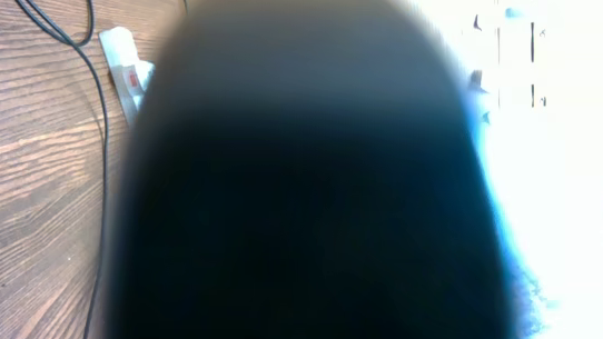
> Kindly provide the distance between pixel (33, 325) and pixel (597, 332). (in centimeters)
roughly 137.1 centimeters
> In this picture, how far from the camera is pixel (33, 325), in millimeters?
roughly 337 millimeters
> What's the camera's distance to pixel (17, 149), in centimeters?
roughly 34.8 centimeters
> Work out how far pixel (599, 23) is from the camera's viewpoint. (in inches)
roughly 34.1 inches
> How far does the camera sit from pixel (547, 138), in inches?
roughly 37.7 inches
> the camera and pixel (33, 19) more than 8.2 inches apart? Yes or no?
yes
